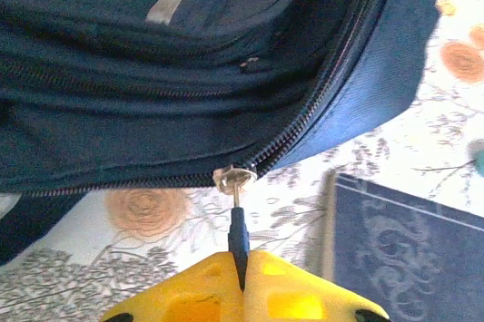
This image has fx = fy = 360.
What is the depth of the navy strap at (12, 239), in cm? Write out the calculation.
Physical size: about 1.9 cm
Edge pixels: (0, 219), (20, 252)
Size in the image = sqrt((20 - 0)^2 + (252 - 219)^2) = 39 px
Depth = focal length * physical size / size in the image = 360 * 1.9 / 39 = 17.5 cm
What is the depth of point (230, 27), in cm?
13.1
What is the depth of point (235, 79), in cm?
13.4
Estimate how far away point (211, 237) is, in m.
0.188
